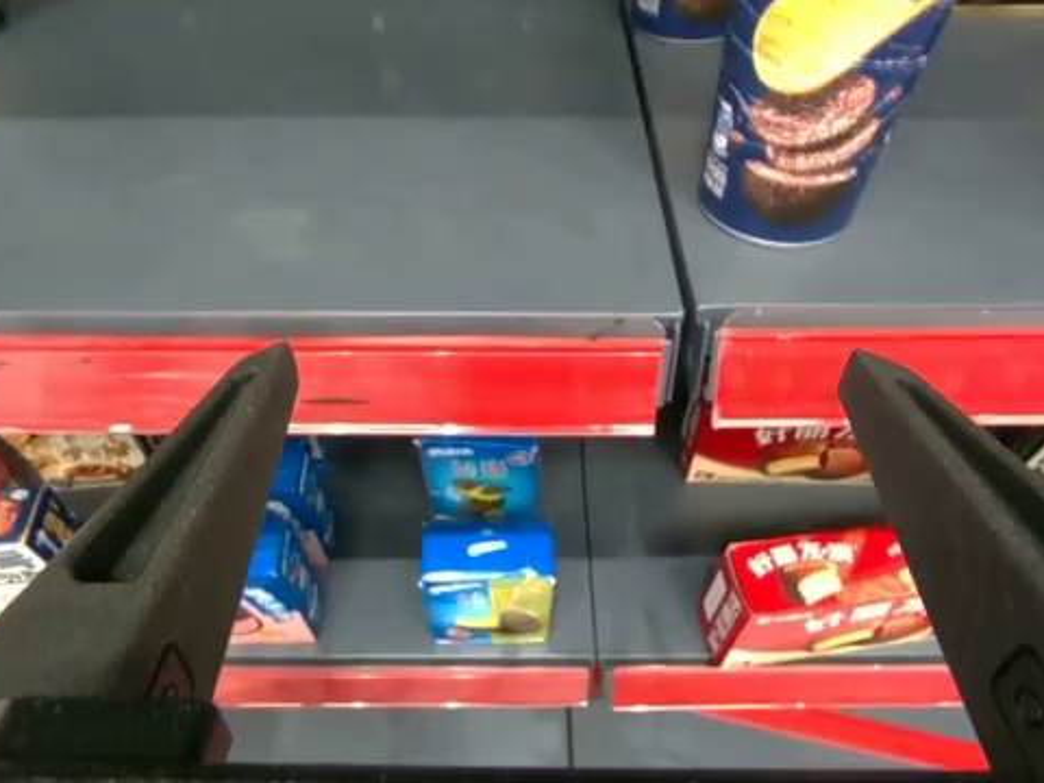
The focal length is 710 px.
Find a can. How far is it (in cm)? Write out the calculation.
Location: (823, 64)
Edges: (717, 98), (890, 128)
Size in pixels = sqrt((890 - 717)^2 + (128 - 98)^2) = 176 px
Actual size ≈ 6.3 cm
Depth = focal length * actual size / size in pixels = 710 * 6.3 / 176 = 25.4 cm
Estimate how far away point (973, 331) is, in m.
0.268
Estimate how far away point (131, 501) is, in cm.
8.6
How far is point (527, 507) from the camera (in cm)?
62.1
